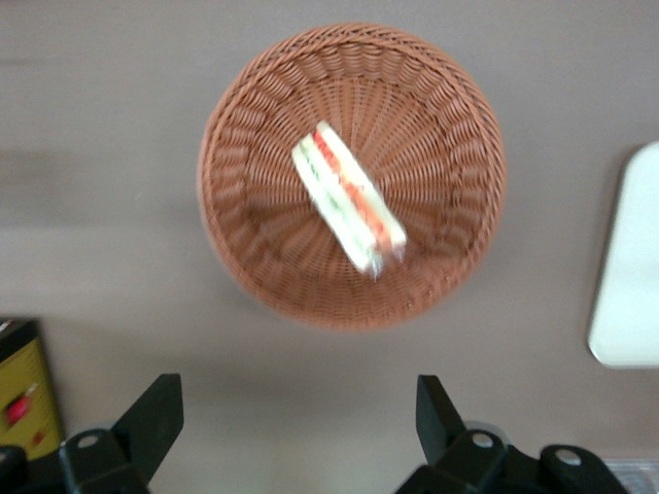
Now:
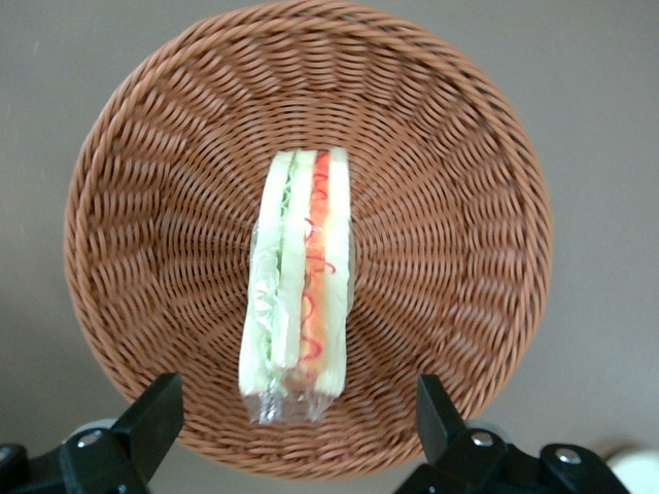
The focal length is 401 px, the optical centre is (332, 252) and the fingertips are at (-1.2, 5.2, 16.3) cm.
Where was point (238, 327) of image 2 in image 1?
[321, 249]
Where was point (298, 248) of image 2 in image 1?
[339, 190]
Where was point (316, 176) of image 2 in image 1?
[320, 146]
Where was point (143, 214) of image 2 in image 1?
[238, 198]
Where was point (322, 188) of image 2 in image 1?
[328, 151]
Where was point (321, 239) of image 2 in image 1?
[345, 177]
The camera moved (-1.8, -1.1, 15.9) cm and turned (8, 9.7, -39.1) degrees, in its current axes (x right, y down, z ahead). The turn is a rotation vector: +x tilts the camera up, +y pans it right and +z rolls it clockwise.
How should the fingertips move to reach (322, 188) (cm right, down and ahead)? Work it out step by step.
Match in image 1: (328, 151)
Lens distortion: small, but the parallax is too slight for a reliable depth
Depth ≈ 20.5 cm
Right of the camera = (x - centre x) · depth / focal length = (322 - 332) · 20.5 / 401 = -0.5 cm
Down from the camera = (y - centre y) · depth / focal length = (188 - 252) · 20.5 / 401 = -3.3 cm
From the fingertips = (right, down, depth) - fingertips = (-0.5, -3.3, 20.5) - (-1.2, 5.2, 16.3) = (0.7, -8.5, 4.2) cm
Between the fingers? no
